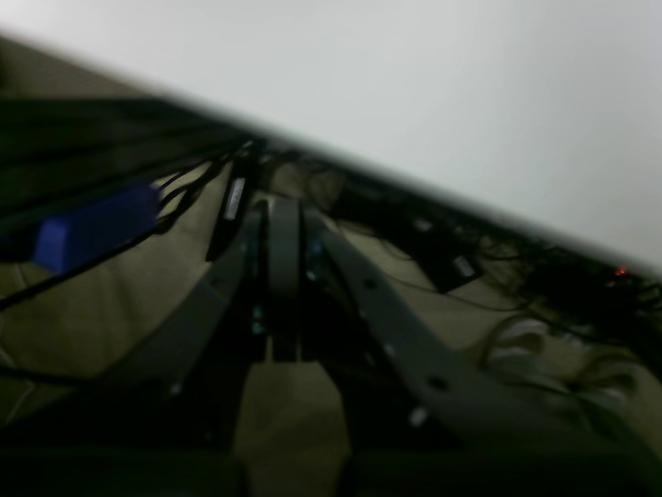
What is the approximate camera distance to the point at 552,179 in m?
0.124

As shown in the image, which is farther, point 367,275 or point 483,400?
point 367,275

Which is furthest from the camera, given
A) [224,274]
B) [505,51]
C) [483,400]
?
[505,51]

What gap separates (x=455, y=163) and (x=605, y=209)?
0.165 ft

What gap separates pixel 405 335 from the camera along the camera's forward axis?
68 millimetres

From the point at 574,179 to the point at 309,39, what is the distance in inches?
3.74

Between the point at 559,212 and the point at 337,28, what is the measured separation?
93 millimetres

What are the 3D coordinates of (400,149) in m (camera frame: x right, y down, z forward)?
(0.023, -0.033, 0.127)

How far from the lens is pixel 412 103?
121 mm

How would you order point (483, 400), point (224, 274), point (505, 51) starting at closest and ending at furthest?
point (483, 400) → point (224, 274) → point (505, 51)

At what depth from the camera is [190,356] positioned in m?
0.061

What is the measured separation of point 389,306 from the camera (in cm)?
7.5

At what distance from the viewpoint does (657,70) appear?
109mm

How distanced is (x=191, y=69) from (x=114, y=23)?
0.030m

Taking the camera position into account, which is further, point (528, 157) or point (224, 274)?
point (528, 157)

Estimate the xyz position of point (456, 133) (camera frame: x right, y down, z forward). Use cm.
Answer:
(4.0, -3.7, 12.3)

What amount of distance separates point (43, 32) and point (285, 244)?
122 millimetres

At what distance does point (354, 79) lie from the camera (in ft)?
0.396

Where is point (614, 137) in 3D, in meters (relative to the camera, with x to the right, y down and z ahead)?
(0.086, -0.034, 0.117)

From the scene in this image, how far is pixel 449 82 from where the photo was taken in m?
0.118

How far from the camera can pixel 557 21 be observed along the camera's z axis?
10.8 centimetres

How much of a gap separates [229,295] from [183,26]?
0.098m
